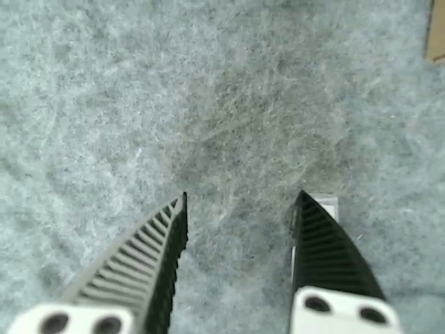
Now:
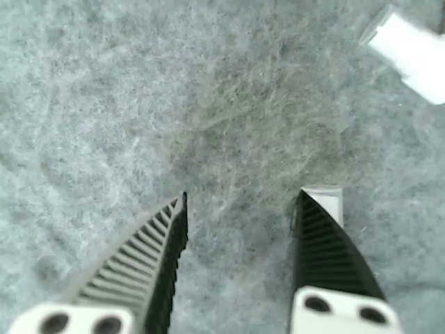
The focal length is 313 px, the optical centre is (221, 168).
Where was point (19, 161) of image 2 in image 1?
[26, 170]
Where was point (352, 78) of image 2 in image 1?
[347, 91]
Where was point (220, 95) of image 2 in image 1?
[220, 108]
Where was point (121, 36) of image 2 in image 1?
[125, 51]
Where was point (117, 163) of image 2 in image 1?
[121, 173]
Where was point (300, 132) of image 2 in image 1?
[296, 143]
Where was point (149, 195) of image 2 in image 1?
[151, 203]
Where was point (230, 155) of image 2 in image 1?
[230, 165]
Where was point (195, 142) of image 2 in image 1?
[196, 152]
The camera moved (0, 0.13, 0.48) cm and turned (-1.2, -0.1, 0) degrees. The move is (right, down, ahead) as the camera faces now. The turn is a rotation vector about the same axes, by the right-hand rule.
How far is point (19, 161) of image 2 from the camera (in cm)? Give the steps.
In image 1: (26, 170)
Lens distortion: small
Without the rotation = (26, 170) rotated by (1.2, 0.1, 0) degrees = (27, 163)
Shift in x = 27 - 19 = 8 px, too small to triangulate
Estimated depth ≈ 13.2 cm
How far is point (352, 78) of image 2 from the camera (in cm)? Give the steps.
In image 1: (347, 91)
Lens distortion: small
Without the rotation = (347, 91) rotated by (1.2, 0.1, 0) degrees = (348, 84)
Shift in y = 84 - 78 = 6 px, too small to triangulate
Estimated depth ≈ 12.9 cm
